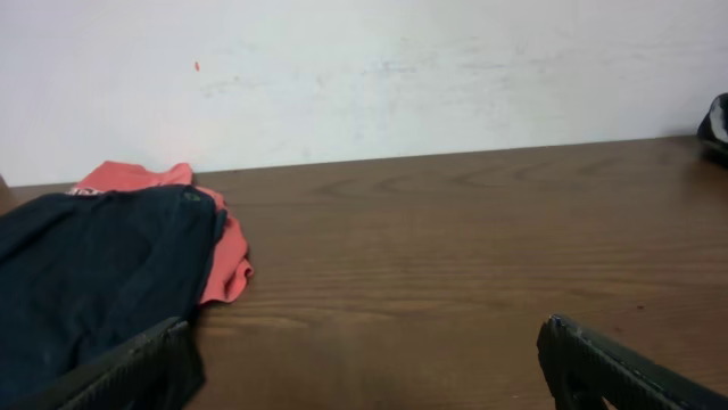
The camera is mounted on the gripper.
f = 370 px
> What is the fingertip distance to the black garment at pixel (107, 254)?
32.5 centimeters
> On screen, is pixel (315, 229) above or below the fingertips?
above
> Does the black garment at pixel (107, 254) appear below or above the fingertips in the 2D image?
above
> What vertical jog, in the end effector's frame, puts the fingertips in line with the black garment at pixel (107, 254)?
down 10.9 centimeters
